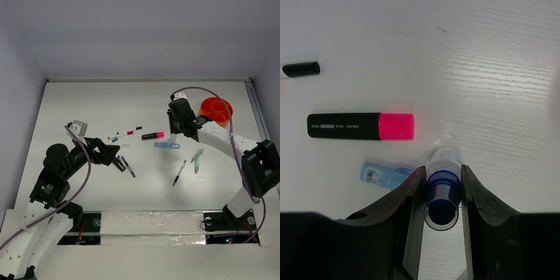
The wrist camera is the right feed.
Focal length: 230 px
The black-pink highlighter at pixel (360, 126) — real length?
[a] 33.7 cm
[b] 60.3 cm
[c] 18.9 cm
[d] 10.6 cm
d
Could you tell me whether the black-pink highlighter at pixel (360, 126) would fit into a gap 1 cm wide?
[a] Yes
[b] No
b
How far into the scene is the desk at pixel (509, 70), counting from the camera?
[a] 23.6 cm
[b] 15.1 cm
a
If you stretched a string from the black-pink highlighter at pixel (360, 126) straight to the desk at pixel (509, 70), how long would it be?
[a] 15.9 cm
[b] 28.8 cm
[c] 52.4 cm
a
